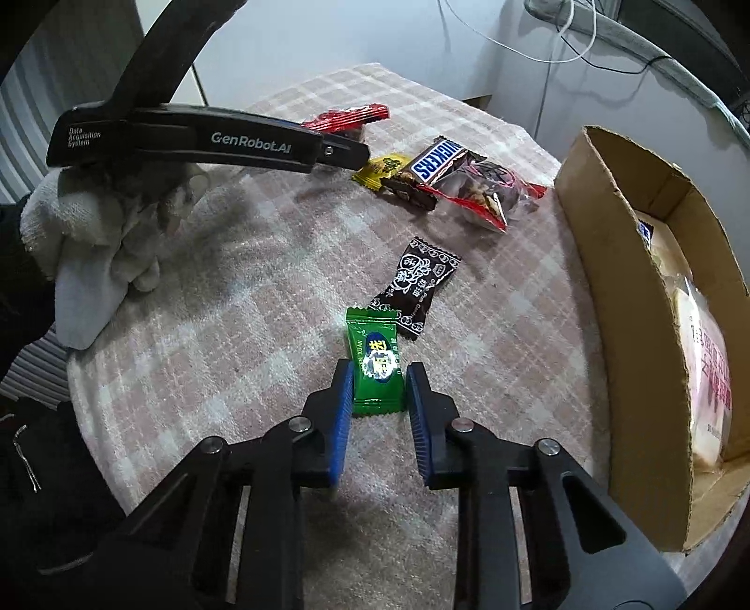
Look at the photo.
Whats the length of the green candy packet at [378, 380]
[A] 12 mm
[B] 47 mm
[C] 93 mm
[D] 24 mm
B
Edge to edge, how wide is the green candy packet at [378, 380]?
19 mm
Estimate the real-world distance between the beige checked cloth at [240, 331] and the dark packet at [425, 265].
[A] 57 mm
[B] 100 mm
B
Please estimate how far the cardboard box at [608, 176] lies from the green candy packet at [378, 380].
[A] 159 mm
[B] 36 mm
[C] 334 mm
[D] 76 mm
A
